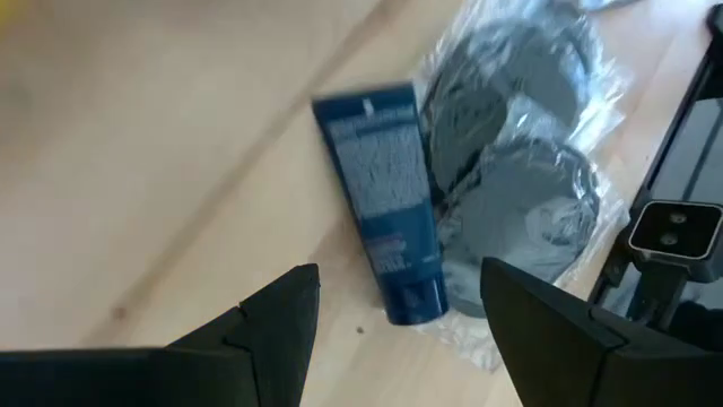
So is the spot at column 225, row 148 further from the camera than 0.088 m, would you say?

yes

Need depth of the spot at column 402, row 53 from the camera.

0.179 m

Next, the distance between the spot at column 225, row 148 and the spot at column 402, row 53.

0.097 m

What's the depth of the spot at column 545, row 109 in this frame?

0.180 m

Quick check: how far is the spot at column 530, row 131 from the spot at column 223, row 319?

0.159 m

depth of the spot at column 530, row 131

0.173 m

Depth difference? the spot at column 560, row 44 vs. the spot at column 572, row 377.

0.116 m

